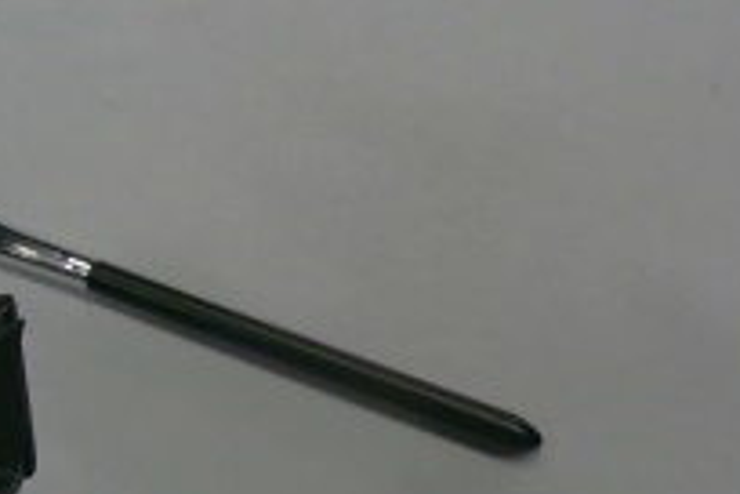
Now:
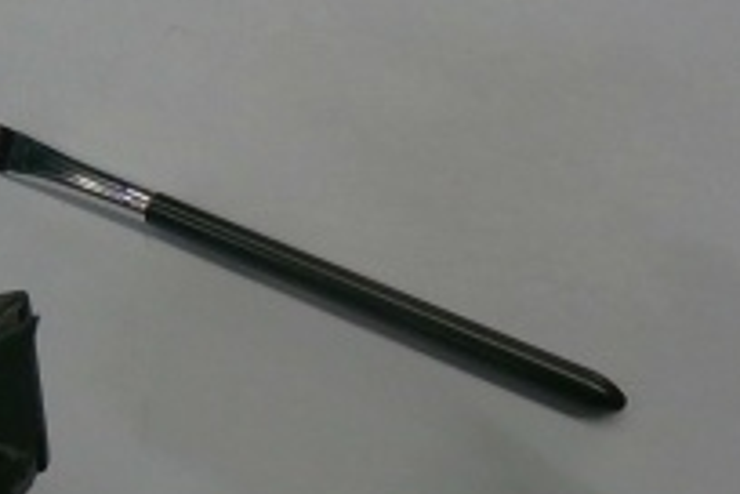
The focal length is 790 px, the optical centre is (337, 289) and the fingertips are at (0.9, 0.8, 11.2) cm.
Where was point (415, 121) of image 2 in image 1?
[340, 186]
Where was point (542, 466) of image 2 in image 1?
out of view
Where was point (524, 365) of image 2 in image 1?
[447, 411]
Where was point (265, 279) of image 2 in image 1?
[205, 340]
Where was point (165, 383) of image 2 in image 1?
[109, 443]
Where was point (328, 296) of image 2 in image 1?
[265, 353]
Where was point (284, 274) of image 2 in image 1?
[223, 334]
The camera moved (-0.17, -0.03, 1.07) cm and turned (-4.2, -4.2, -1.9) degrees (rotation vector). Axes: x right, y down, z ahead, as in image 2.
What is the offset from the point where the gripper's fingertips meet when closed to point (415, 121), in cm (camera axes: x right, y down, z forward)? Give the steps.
Match in image 1: (340, 186)
Lens distortion: small
With the camera's turn undone = (340, 186) rotated by (4.2, 4.2, 1.9) degrees = (403, 127)
Shift in x = 403 - 415 = -12 px
Pixels from centre = 403 - 337 = 66 px
Depth = (focal length * move right - pixels from centre * move ahead) / shift = (790 * (-0.17) - 66 * 1.07) / (-12) = (-134.3 - 70.62) / (-12) = -204.92 / (-12) = 17.1 cm
Right of the camera = (x - centre x) * depth / focal length = (415 - 337) * 17.1 / 790 = 1.7 cm
Down from the camera = (y - centre y) * depth / focal length = (121 - 289) * 17.1 / 790 = -3.6 cm
Offset = (right, down, depth) - fingertips = (1.7, -3.6, 17.1) - (0.9, 0.8, 11.2) = (0.8, -4.4, 5.9) cm
Between the fingers? no
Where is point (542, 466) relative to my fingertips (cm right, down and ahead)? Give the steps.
Match in image 1: out of view, so can't triangulate
Depth: about 14.5 cm
Right of the camera = (x - centre x) * depth / focal length = (542 - 337) * 14.5 / 790 = 3.8 cm
Down from the camera = (y - centre y) * depth / focal length = (466 - 289) * 14.5 / 790 = 3.2 cm
Offset = (right, down, depth) - fingertips = (3.8, 3.2, 14.5) - (0.9, 0.8, 11.2) = (2.9, 2.4, 3.3) cm
Between the fingers? no
